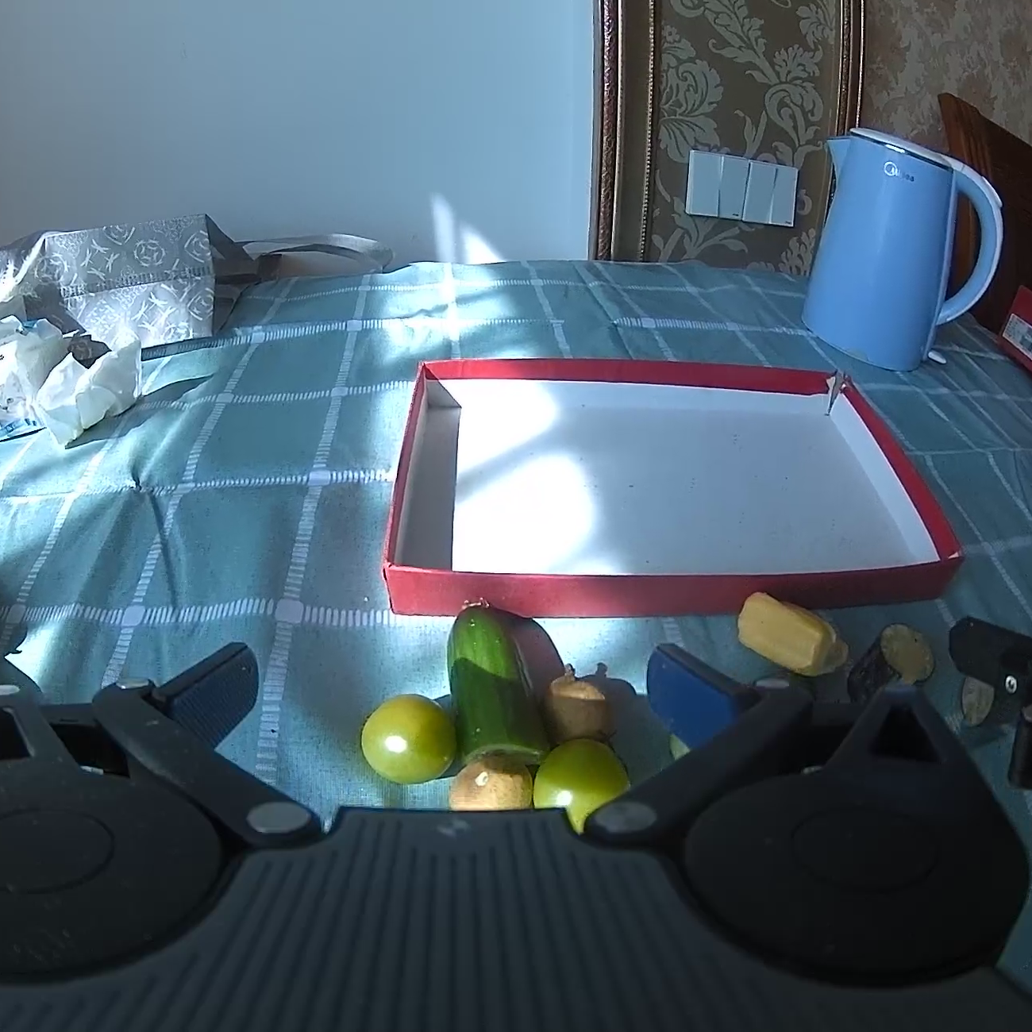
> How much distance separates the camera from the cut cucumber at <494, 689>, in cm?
About 20.8cm.
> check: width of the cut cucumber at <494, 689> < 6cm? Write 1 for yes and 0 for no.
1
